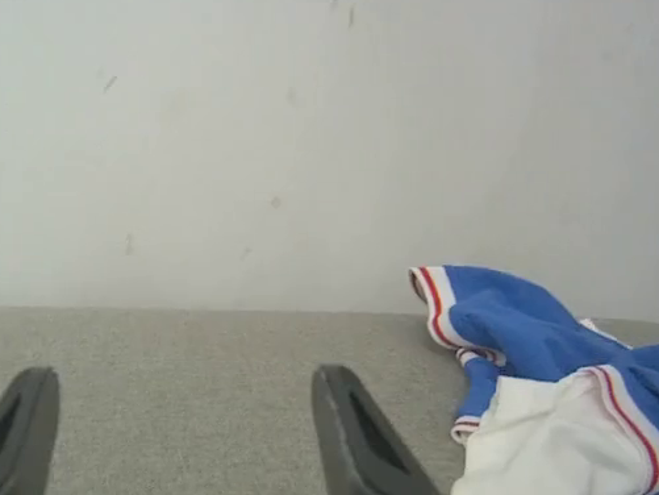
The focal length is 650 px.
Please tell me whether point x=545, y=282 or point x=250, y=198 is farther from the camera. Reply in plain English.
Point x=545, y=282 is deeper.

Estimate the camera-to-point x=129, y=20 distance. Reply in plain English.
That's 45.7 cm.

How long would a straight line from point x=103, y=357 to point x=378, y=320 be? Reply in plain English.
That's roughly 21.3 cm.

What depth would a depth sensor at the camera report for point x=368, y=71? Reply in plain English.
55.2 cm or so.

